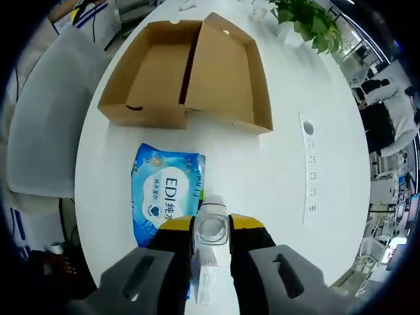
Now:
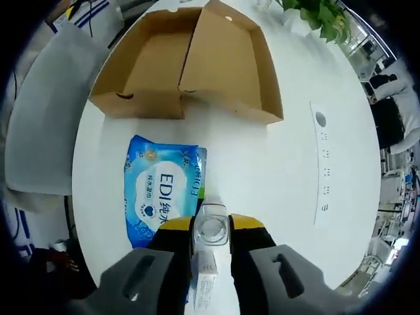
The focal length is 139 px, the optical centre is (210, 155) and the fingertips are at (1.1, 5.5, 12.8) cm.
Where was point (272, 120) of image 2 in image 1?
[263, 131]
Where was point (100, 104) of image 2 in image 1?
[108, 113]
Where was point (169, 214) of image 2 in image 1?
[174, 213]
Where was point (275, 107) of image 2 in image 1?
[266, 120]
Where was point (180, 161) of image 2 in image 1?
[183, 166]
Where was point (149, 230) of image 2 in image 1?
[154, 229]
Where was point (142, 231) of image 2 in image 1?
[148, 230]
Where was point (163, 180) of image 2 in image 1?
[168, 184]
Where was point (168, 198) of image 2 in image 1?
[172, 199]
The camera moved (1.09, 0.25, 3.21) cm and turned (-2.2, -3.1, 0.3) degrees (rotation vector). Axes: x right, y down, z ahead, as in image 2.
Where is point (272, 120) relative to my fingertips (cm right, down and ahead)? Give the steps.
Match in image 1: (263, 131)
Lens distortion: small
Without the rotation = (263, 131) rotated by (2.2, 3.1, -0.3) degrees = (272, 125)
Parallax in y = 125 - 120 = 5 px, too small to triangulate
Depth by eye ≈ 20.9 cm
Right of the camera ≈ 10.3 cm
Down from the camera ≈ -5.7 cm
Offset = (right, down, depth) - fingertips = (10.3, -5.7, 20.9) - (1.1, 5.5, 12.8) = (9.2, -11.2, 8.1) cm
Between the fingers? no
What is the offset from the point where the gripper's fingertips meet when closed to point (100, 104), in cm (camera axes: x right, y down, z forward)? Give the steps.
Match in image 1: (108, 113)
Lens distortion: too large to triangulate
Depth by eye ≈ 15.9 cm
Right of the camera ≈ -17.8 cm
Down from the camera ≈ -8.2 cm
Offset = (right, down, depth) - fingertips = (-17.8, -8.2, 15.9) - (1.1, 5.5, 12.8) = (-18.9, -13.7, 3.1) cm
Between the fingers? no
